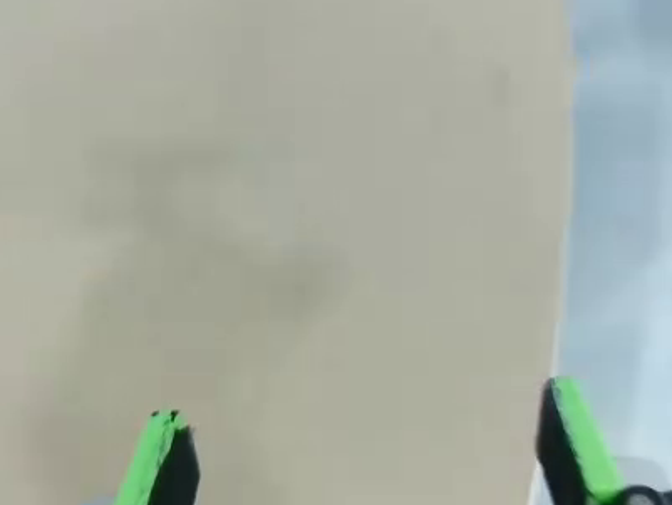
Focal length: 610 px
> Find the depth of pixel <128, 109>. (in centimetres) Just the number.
37.8
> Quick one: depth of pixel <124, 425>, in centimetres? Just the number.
37.8
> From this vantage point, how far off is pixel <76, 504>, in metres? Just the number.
0.368
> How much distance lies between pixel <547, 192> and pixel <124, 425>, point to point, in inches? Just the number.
13.8
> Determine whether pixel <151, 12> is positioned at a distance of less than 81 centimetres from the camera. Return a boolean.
true
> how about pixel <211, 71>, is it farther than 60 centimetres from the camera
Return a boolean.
false
